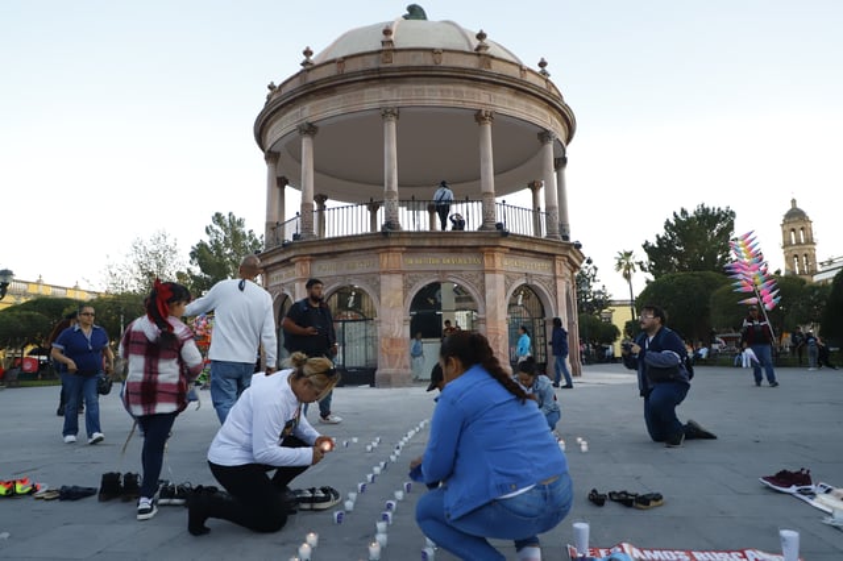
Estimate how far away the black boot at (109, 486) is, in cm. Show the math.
Opposite edges: (110, 471), (109, 500)
Actual span: about 23.8 cm
Span in pixels = sqrt((110 - 109)^2 + (500 - 471)^2) = 29 px
Focal length: about 530 px
Depth = focal length * actual span / span in pixels = 530 * 23.8 / 29 = 435.0 cm
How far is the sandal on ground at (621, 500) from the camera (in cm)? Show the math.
Opposite edges: (608, 493), (634, 502)
Actual span: about 21.0 cm
Span in pixels = sqrt((634 - 608)^2 + (502 - 493)^2) = 28 px
Depth = focal length * actual span / span in pixels = 530 * 21.0 / 28 = 397.5 cm
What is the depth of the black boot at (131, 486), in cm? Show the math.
Opposite edges: (130, 471), (127, 501)
Actual span: about 24.5 cm
Span in pixels = sqrt((130 - 127)^2 + (501 - 471)^2) = 30 px
Depth = focal length * actual span / span in pixels = 530 * 24.5 / 30 = 432.8 cm
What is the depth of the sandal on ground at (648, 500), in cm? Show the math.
Opposite edges: (633, 502), (663, 498)
Actual span: about 22.3 cm
Span in pixels = sqrt((663 - 633)^2 + (502 - 498)^2) = 30 px
Depth = focal length * actual span / span in pixels = 530 * 22.3 / 30 = 394.0 cm
